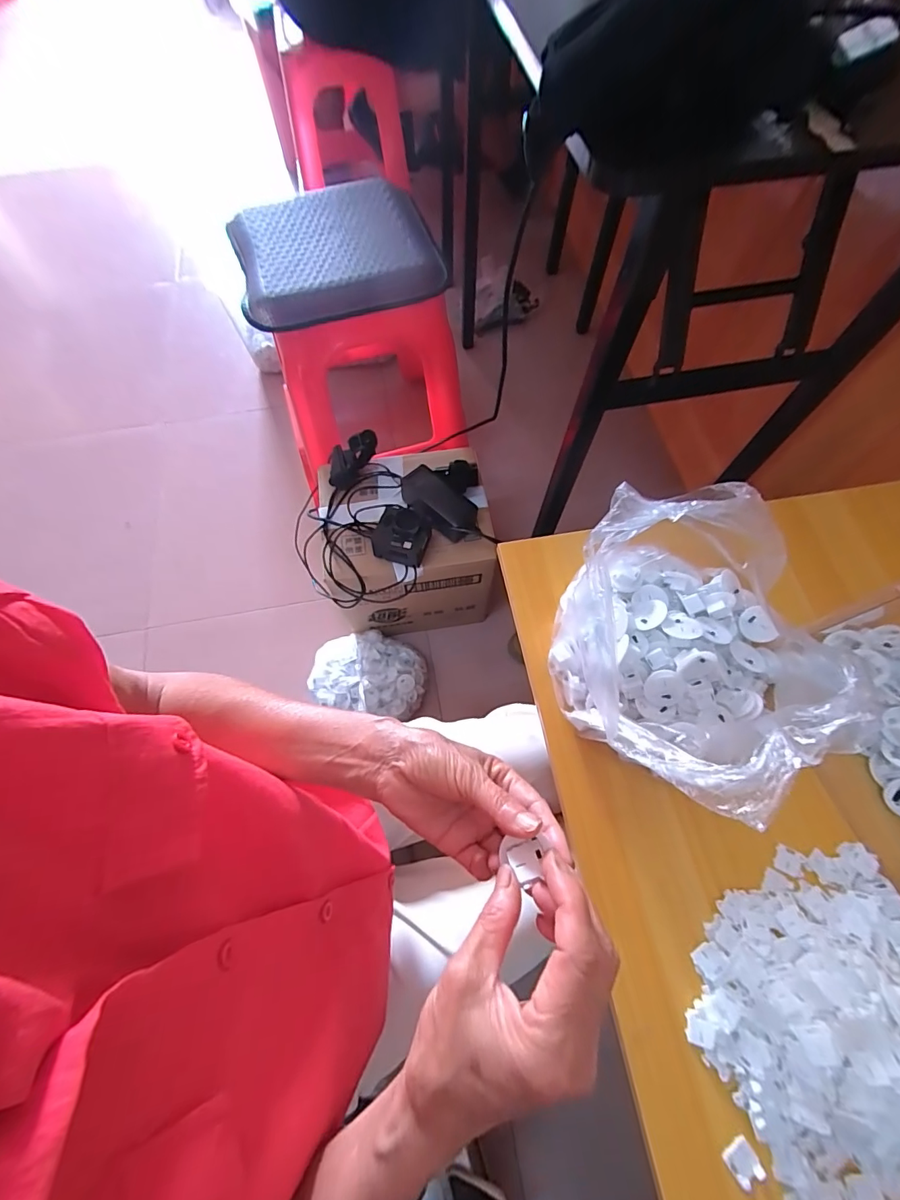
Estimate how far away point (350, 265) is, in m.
0.733
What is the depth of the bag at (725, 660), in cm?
35.0
